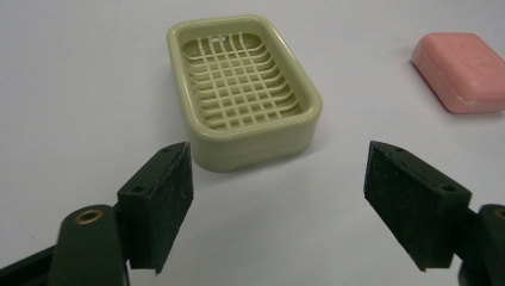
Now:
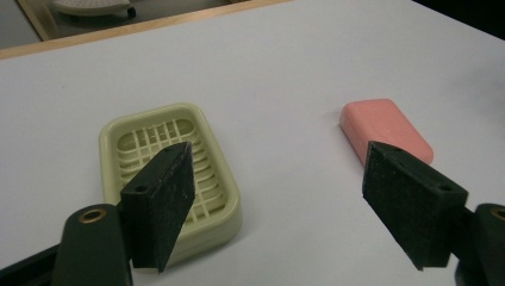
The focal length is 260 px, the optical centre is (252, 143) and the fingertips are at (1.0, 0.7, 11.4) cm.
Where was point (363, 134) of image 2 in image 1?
[445, 64]
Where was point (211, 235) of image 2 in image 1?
[283, 140]
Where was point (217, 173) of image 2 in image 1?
[292, 82]
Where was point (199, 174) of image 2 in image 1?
[270, 85]
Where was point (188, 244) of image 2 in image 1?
[258, 146]
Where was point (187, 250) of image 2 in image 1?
[255, 154]
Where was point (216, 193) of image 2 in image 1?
[290, 103]
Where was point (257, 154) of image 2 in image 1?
[324, 80]
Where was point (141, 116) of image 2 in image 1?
[207, 23]
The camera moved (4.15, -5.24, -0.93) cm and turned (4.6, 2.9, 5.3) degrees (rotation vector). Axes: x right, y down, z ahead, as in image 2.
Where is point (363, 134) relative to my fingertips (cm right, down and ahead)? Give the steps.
In image 1: (445, 64)
Lens distortion: small
Corrected for the turn = (445, 64) rotated by (-4.6, -2.9, -5.3) degrees = (415, 73)
Shift in y = 73 - 134 = -61 px
Pixels from centre = 73 - 143 = -70 px
Depth = (focal length * move down - pixels from centre * move ahead) / shift = (260 * (-5.24) - (-70) * (-0.93)) / (-61) = (-1362.4 - 65.1) / (-61) = -1427.5 / (-61) = 23.4 cm
Right of the camera = (x - centre x) * depth / focal length = (363 - 252) * 23.4 / 260 = 10.0 cm
Down from the camera = (y - centre y) * depth / focal length = (134 - 143) * 23.4 / 260 = -0.8 cm
Offset = (right, down, depth) - fingertips = (10.0, -0.8, 23.4) - (1.0, 0.7, 11.4) = (9.0, -1.5, 12.0) cm
Is that point where the fingertips would close? no
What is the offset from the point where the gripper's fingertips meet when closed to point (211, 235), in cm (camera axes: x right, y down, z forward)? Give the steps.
In image 1: (283, 140)
Lens distortion: small
Corrected for the turn = (283, 140) rotated by (-4.6, -2.9, -5.3) degrees = (270, 159)
Shift in y = 159 - 235 = -76 px
Pixels from centre = 159 - 143 = 16 px
Depth = (focal length * move down - pixels from centre * move ahead) / shift = (260 * (-5.24) - 16 * (-0.93)) / (-76) = (-1362.4 - (-14.88)) / (-76) = -1347.52 / (-76) = 17.7 cm
Right of the camera = (x - centre x) * depth / focal length = (211 - 252) * 17.7 / 260 = -2.8 cm
Down from the camera = (y - centre y) * depth / focal length = (235 - 143) * 17.7 / 260 = 6.3 cm
Offset = (right, down, depth) - fingertips = (-2.8, 6.3, 17.7) - (1.0, 0.7, 11.4) = (-3.8, 5.6, 6.3) cm
Is that point where the fingertips would close? no
